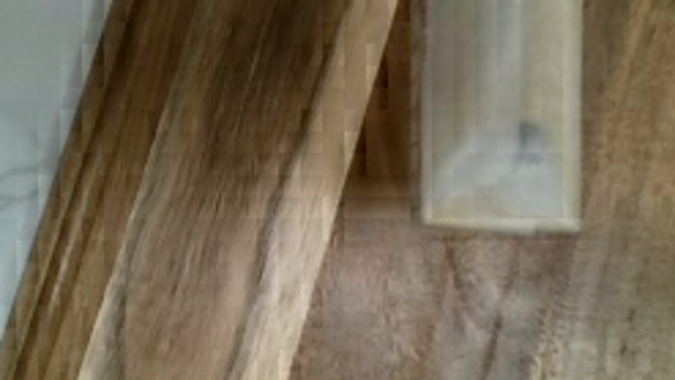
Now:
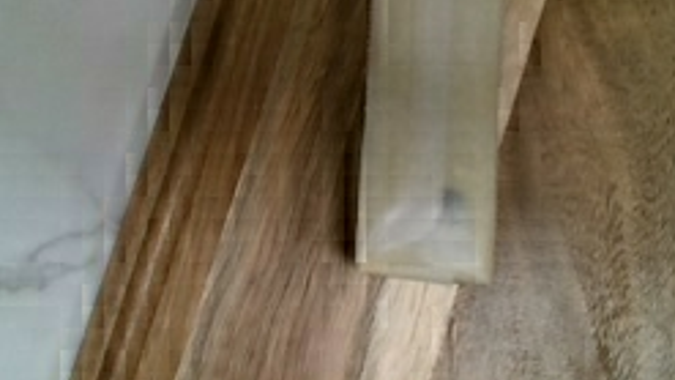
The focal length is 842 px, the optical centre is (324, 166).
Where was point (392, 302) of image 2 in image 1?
[285, 218]
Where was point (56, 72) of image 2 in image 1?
[1, 33]
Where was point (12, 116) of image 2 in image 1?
out of view
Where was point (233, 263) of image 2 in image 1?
[155, 189]
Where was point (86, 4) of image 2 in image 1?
out of view
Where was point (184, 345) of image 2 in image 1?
[115, 257]
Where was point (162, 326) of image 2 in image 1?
[97, 242]
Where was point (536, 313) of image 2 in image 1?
[400, 223]
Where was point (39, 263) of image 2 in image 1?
out of view
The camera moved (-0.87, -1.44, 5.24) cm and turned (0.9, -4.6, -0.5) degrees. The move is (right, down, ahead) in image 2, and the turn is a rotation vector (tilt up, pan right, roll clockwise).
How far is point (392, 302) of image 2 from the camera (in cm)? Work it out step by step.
Same point in image 1: (285, 218)
Lens distortion: small
Without the rotation = (285, 218) rotated by (-0.9, 4.6, 0.5) degrees = (352, 231)
Disparity in y = 231 − 302 = -71 px
Pixels from centre = 231 − 166 = 65 px
Depth = (focal length × move down − pixels from centre × move ahead) / disparity = (842 × (-1.44) − 65 × 5.24) / (-71) = (-1212.48 − 340.6) / (-71) = -1553.08 / (-71) = 21.9 cm
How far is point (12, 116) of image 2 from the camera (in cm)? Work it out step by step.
Same point in image 1: out of view, so can't triangulate
Depth by eye ≈ 25.0 cm
